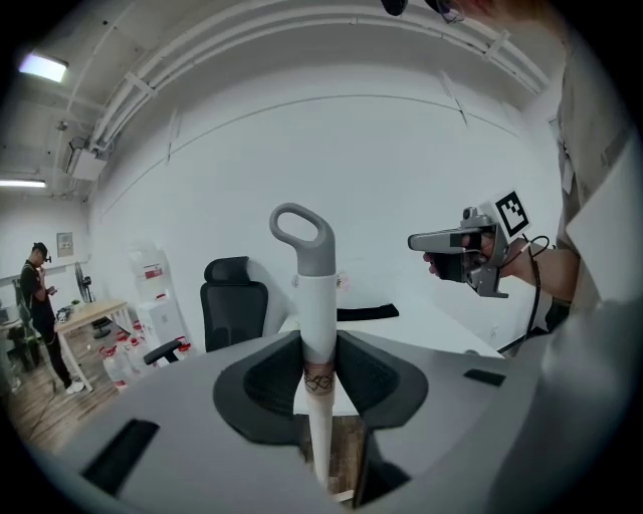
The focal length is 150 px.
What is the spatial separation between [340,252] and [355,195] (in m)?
0.337

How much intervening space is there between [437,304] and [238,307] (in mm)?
1265

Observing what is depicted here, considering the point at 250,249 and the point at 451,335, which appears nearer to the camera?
the point at 451,335

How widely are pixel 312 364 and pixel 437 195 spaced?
1.077 meters

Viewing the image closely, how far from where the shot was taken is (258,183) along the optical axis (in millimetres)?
852

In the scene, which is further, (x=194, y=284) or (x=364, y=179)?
(x=194, y=284)

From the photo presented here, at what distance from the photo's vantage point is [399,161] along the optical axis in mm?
750

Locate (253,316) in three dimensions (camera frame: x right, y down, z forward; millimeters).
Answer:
(-375, 343, 793)

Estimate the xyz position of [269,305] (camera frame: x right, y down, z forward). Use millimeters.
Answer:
(-328, 324, 948)

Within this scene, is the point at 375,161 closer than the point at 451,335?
No

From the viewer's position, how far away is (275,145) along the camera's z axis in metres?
0.809

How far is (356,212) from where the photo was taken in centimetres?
81.6

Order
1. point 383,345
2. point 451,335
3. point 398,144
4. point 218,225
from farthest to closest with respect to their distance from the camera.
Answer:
point 218,225 → point 398,144 → point 451,335 → point 383,345

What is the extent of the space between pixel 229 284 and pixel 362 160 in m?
1.091

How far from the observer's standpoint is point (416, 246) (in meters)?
0.215

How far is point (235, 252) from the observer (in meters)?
0.924

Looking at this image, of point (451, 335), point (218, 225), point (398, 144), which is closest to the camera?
point (451, 335)

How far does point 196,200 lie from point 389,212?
1333 millimetres

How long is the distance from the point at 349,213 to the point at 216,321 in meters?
1.070

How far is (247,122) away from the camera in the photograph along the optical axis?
80.3cm

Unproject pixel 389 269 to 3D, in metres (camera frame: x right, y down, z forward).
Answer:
(0.409, 0.075, 0.838)

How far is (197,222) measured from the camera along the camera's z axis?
931mm

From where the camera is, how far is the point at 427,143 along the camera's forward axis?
2.327 feet
